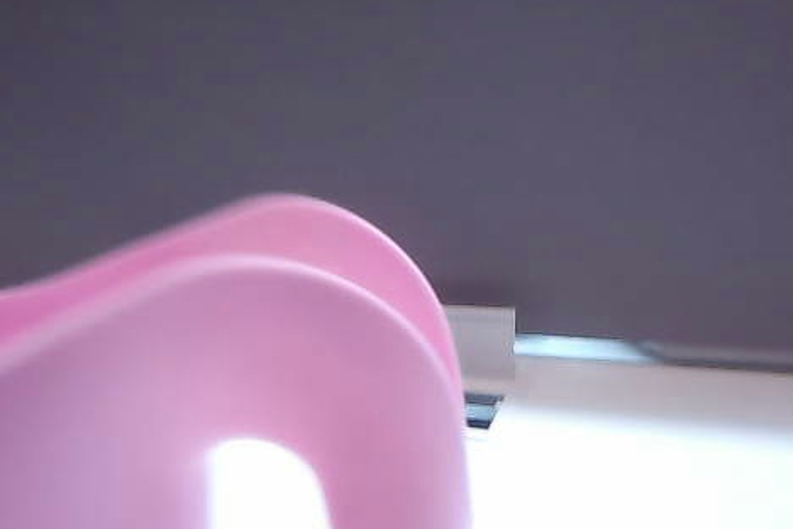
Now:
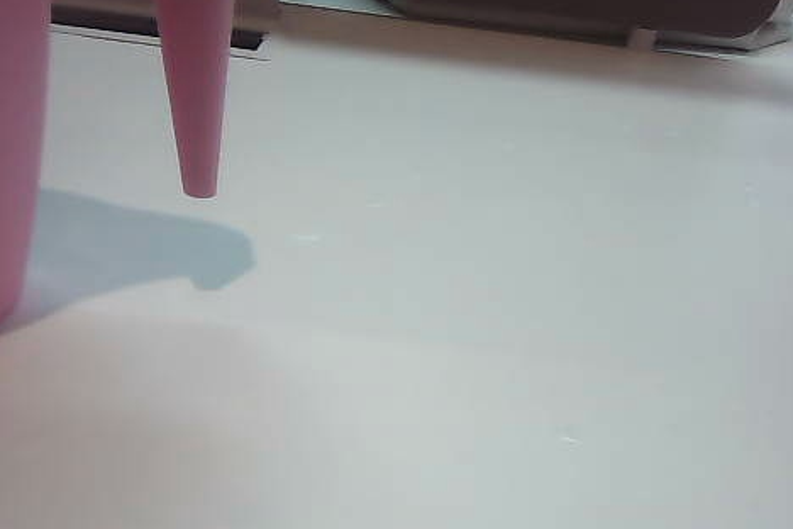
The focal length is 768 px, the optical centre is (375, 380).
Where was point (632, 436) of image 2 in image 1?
out of view
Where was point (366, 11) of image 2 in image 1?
[611, 358]
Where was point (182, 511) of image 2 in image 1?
out of view
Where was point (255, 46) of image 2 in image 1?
[488, 423]
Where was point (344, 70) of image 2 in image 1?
[593, 452]
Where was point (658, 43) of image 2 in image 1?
out of view
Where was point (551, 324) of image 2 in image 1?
out of view
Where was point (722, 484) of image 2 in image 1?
out of view
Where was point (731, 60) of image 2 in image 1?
out of view
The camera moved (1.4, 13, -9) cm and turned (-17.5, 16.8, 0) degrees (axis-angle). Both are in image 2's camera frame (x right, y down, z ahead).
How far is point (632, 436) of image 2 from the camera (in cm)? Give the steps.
Match in image 1: out of view, so can't triangulate
Depth by eye: about 30.3 cm
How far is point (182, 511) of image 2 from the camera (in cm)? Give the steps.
Match in image 1: out of view, so can't triangulate
Depth by eye: about 25.3 cm
